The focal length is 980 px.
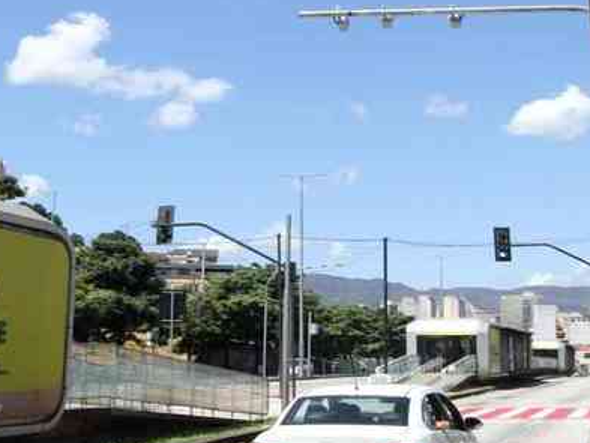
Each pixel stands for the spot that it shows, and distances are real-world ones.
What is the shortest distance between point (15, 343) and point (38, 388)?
1018 millimetres

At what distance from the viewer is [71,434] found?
2042 centimetres

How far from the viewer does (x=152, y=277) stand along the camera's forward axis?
7301 centimetres

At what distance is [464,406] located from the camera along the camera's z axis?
39.0 m

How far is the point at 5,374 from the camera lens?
1500cm

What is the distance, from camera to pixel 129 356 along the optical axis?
23.8m

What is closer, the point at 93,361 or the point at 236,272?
the point at 93,361

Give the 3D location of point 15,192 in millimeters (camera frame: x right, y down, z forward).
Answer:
(-17416, -1771, 60697)

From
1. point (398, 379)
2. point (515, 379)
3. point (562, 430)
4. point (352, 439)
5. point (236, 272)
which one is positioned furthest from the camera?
point (236, 272)

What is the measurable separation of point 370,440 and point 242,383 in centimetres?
2075

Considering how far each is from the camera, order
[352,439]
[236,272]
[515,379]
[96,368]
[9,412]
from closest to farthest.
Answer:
[352,439] → [9,412] → [96,368] → [515,379] → [236,272]

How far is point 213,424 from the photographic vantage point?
2746cm

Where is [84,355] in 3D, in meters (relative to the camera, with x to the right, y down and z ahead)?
(-4.88, 3.10, 22.77)

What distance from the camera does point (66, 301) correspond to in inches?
664

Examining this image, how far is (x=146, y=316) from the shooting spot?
6871 cm

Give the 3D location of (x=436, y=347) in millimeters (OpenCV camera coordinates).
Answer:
(7655, 6852, 54040)

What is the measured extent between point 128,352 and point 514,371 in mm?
42922

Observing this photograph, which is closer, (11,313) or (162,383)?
(11,313)

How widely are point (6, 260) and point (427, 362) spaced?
128 ft

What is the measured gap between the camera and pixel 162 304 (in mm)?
78213

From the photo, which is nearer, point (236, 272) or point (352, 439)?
point (352, 439)

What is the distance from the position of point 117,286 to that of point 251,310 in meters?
11.0

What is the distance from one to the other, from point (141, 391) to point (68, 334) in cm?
757
